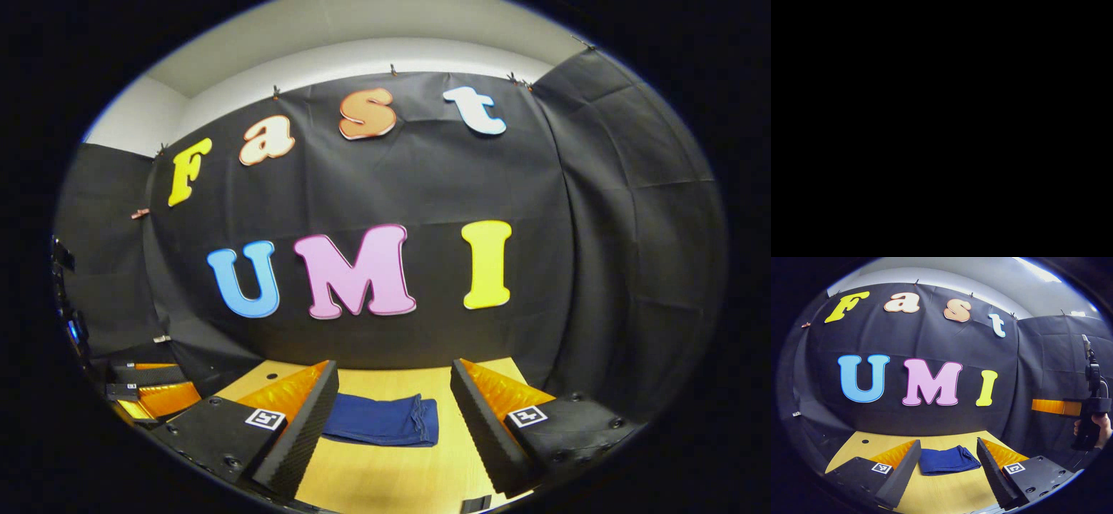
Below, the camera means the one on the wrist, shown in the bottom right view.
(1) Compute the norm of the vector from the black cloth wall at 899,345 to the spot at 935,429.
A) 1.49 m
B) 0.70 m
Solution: B) 0.70 m
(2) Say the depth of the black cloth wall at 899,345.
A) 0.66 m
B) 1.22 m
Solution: A) 0.66 m
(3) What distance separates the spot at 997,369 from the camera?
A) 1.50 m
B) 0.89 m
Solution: B) 0.89 m
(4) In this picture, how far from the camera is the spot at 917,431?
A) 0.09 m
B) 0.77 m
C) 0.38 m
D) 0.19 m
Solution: B) 0.77 m
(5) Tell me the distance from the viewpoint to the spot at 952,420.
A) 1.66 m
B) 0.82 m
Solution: B) 0.82 m
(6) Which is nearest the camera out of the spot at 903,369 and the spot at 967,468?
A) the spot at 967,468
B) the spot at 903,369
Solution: A) the spot at 967,468
